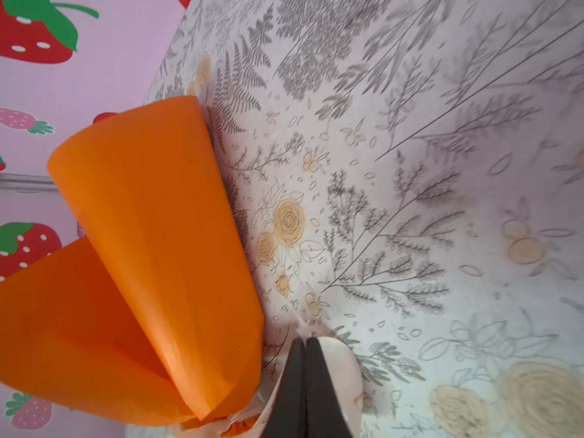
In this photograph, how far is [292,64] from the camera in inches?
8.31

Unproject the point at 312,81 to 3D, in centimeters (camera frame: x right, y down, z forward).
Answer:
(1.7, -10.4, 19.6)

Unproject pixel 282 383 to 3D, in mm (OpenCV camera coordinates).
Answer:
(-2, 44, 71)

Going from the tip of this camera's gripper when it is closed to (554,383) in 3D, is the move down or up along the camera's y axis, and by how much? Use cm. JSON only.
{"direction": "down", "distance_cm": 1.9}

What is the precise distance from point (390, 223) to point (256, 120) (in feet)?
0.548

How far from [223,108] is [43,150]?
2.089ft

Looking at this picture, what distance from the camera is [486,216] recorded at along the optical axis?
118mm

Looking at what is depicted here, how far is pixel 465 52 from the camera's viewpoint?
0.122 meters

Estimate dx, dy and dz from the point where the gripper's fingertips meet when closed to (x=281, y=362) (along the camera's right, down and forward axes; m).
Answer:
(-0.013, 0.074, 0.133)

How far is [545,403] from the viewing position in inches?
4.12

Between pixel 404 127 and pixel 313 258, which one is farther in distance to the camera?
pixel 313 258

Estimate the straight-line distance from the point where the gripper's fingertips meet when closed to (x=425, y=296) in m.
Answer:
0.085

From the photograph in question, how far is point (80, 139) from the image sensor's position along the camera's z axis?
182 millimetres

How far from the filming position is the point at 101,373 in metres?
0.183

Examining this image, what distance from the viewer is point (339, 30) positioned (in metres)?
0.176

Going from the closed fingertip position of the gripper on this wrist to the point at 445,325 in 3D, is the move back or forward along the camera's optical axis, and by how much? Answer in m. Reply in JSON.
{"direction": "forward", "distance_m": 0.037}

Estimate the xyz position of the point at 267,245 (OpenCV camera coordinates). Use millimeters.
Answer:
(-23, 24, 240)

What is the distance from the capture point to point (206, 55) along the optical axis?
32.1 cm

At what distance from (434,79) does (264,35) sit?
0.577 feet

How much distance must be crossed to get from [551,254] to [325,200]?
0.128 meters

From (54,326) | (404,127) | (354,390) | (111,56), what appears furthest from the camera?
(111,56)

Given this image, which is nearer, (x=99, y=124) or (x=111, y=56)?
(x=99, y=124)

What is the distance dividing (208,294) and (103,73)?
1.654 feet

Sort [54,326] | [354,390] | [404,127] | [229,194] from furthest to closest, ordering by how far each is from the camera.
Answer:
[229,194] → [54,326] → [354,390] → [404,127]

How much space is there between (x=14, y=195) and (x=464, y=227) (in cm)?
101.5

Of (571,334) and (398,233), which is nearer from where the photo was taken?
(571,334)

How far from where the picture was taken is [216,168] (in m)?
0.271
